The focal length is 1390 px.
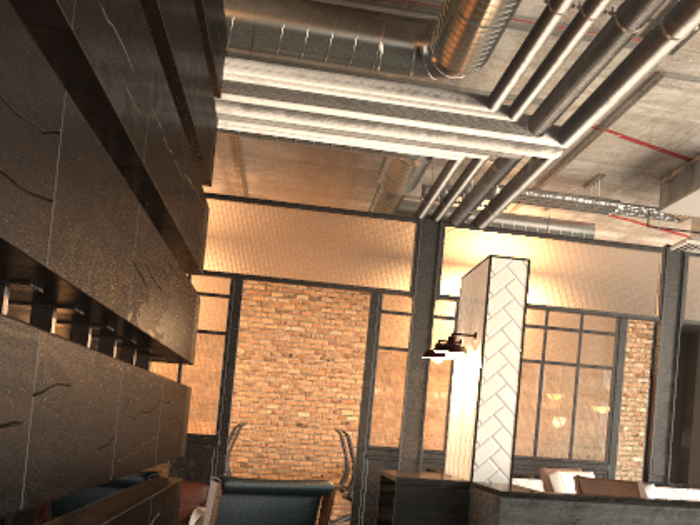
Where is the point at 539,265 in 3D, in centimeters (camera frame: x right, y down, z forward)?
(147, 1, 1109)

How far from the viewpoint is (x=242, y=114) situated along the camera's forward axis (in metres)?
7.98

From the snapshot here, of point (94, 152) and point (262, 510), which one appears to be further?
point (262, 510)

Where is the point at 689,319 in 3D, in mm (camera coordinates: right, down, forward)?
(2697, 437, 11099)

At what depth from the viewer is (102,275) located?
123 inches

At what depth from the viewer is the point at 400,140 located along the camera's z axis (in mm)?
8146

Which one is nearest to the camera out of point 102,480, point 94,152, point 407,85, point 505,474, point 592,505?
point 94,152

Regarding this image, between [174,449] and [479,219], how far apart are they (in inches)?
219

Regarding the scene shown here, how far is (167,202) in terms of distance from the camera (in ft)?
14.5

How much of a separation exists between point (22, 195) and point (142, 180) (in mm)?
1785

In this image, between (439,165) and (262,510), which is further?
(439,165)

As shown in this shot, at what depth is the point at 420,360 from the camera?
10969 mm

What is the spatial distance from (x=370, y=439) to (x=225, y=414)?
115 cm

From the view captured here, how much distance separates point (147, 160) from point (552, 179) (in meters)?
7.32

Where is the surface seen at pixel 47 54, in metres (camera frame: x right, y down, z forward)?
(-0.49, -0.35, 2.68)

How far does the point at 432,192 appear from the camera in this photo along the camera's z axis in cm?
986

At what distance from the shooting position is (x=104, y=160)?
9.82ft

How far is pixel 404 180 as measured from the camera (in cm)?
966

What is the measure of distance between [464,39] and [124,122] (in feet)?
10.1

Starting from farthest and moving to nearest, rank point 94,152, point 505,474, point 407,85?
1. point 505,474
2. point 407,85
3. point 94,152

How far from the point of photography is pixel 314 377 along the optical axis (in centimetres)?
1567

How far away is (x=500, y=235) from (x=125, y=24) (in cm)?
814

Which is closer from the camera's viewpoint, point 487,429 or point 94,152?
point 94,152
